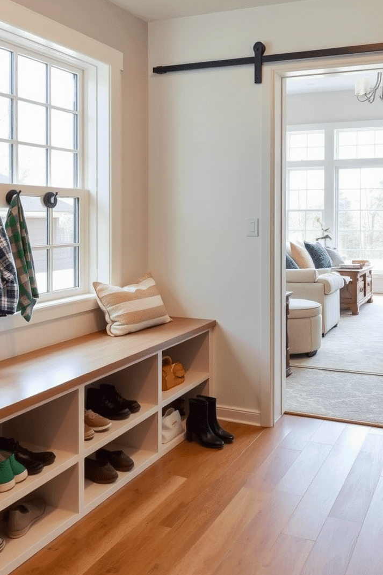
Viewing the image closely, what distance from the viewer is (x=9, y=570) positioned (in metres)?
2.09

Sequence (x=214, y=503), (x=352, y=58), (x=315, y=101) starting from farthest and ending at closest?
(x=315, y=101) → (x=352, y=58) → (x=214, y=503)

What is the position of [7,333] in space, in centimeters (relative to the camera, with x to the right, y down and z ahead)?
(-81, 20, 268)

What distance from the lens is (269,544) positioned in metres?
2.25

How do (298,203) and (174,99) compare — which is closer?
(174,99)

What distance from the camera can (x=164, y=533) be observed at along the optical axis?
234cm

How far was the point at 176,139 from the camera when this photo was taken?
3.58 metres

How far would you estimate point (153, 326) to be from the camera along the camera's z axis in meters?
3.34

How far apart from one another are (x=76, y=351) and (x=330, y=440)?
4.77 ft

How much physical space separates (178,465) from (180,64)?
7.49 ft

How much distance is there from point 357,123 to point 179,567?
7406mm

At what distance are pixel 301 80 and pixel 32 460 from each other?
6.76 meters

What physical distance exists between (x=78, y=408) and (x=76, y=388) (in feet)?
0.27

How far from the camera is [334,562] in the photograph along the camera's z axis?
212 cm

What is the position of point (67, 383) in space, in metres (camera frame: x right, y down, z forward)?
(-0.47, 0.36, 2.31)

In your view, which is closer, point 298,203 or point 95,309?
point 95,309

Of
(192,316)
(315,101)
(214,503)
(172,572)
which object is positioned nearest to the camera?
(172,572)

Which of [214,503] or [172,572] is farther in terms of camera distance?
[214,503]

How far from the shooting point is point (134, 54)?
3.47m

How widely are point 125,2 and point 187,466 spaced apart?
2499 mm

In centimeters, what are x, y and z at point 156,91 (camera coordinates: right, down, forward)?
(-22, -121, 361)

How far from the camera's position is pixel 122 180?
11.2 feet

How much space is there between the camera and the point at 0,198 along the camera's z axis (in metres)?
2.64
